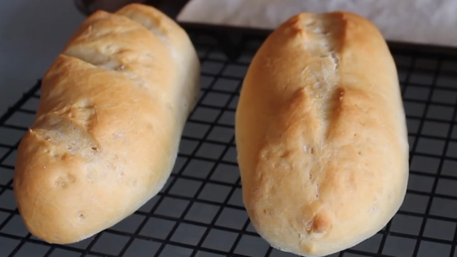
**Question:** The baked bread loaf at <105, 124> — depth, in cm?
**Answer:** Looks like 57.6 centimeters.

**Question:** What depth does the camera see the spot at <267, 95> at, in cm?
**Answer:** Close to 60.0 centimeters.

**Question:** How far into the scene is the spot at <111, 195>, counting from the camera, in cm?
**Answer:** Somewhere near 56.2 centimeters.

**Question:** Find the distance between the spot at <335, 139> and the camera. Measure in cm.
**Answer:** 55.2 centimeters.

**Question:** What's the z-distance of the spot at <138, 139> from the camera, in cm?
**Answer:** Estimated at 58.4 centimeters.

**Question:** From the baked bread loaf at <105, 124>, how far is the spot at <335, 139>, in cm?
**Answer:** I'd say 14.1 centimeters.

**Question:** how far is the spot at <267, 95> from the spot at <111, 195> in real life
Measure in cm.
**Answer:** Estimated: 12.0 centimeters.

